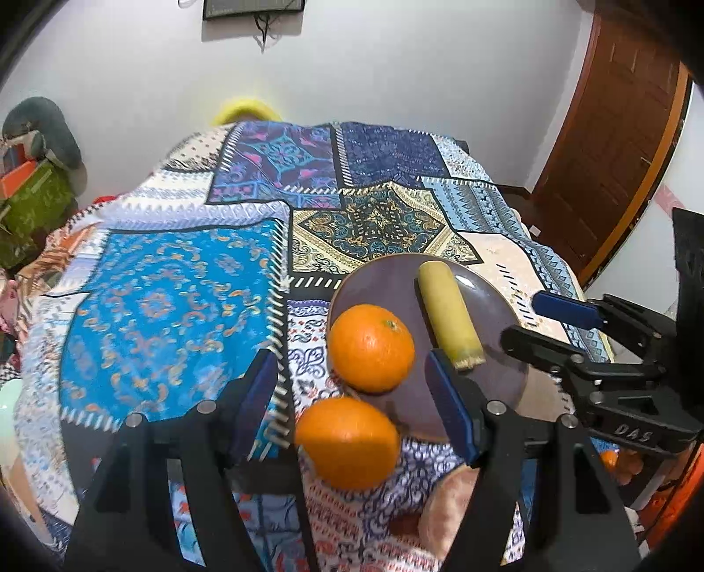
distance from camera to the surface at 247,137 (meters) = 0.401
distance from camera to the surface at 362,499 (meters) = 0.146
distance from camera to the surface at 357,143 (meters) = 0.482
